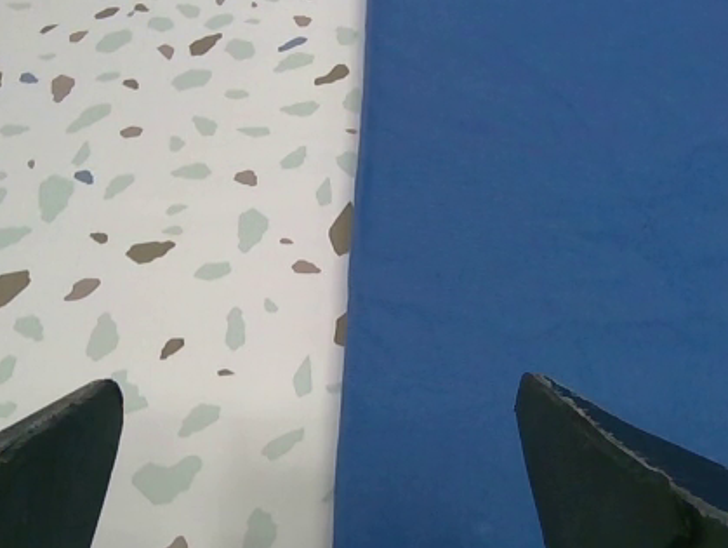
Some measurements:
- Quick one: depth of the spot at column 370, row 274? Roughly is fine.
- Estimated at 25 cm.
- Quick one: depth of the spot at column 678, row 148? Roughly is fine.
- Estimated at 28 cm.
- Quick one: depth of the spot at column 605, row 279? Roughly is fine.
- Estimated at 25 cm.
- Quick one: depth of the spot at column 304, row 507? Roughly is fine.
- Estimated at 21 cm.
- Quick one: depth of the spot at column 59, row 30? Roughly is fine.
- Estimated at 36 cm.
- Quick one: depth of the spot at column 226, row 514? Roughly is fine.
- Estimated at 21 cm.
